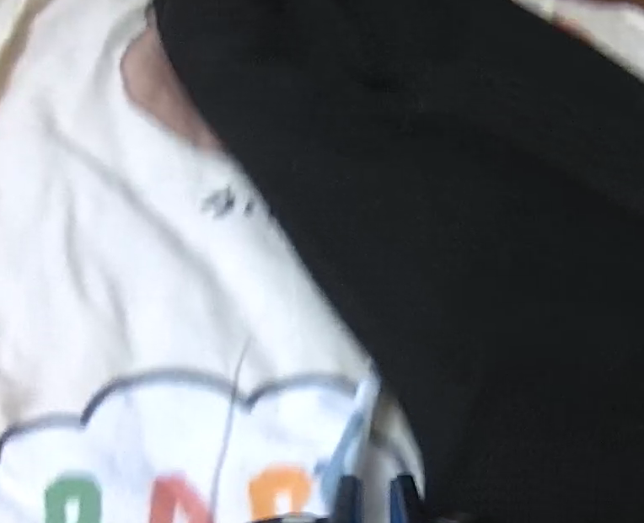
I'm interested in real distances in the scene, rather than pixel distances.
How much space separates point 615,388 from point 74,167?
0.924 feet

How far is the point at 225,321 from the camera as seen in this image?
249 millimetres

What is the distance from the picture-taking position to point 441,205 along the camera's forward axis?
11.53 inches

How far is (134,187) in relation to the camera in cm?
29.9

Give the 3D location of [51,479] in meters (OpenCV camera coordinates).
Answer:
(-0.098, 0.074, 0.196)

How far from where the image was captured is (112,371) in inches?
9.07

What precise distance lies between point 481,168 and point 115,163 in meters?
0.192

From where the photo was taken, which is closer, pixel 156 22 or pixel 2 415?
pixel 2 415

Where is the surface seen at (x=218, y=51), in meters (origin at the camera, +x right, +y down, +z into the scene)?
(-0.061, -0.123, 0.346)

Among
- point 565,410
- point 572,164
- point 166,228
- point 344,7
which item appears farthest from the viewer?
point 344,7

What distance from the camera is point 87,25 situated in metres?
0.394

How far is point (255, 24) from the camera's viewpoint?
0.361 meters

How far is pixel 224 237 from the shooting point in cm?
28.1

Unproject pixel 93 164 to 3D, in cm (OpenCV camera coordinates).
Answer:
(-11.9, -5.3, 30.8)

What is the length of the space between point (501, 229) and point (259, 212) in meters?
0.116

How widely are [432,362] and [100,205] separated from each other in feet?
0.570

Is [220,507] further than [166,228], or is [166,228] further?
[166,228]

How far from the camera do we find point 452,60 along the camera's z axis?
39.7 centimetres

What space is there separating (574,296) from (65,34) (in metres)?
0.359

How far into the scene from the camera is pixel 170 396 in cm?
22.2

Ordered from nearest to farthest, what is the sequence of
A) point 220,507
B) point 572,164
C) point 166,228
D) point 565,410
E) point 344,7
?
point 220,507 → point 565,410 → point 166,228 → point 572,164 → point 344,7

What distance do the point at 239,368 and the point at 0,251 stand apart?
0.133 metres

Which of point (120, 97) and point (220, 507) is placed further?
point (120, 97)
